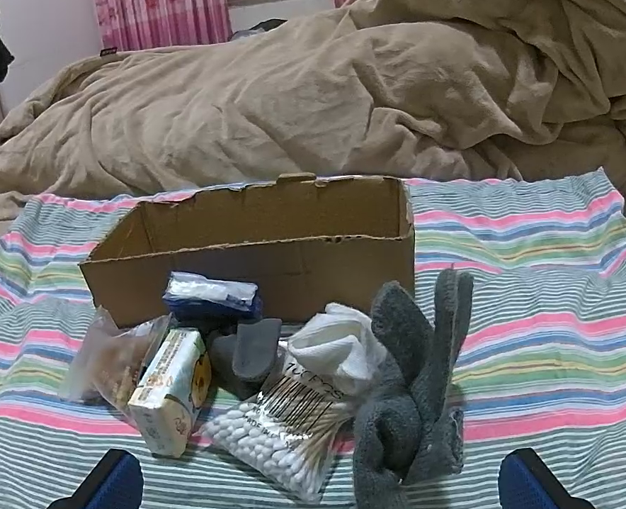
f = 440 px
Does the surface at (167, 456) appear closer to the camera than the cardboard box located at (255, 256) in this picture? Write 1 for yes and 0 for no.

1

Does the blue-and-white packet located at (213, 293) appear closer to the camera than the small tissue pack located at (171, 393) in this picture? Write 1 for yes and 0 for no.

0

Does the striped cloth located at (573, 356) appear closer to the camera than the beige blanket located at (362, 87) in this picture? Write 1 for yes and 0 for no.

1

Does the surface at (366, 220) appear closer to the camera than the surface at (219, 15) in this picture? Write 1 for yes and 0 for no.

1

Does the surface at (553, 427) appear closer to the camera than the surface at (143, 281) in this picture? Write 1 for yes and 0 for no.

1

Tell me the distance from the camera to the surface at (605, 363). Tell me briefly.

Its depth is about 28 centimetres.

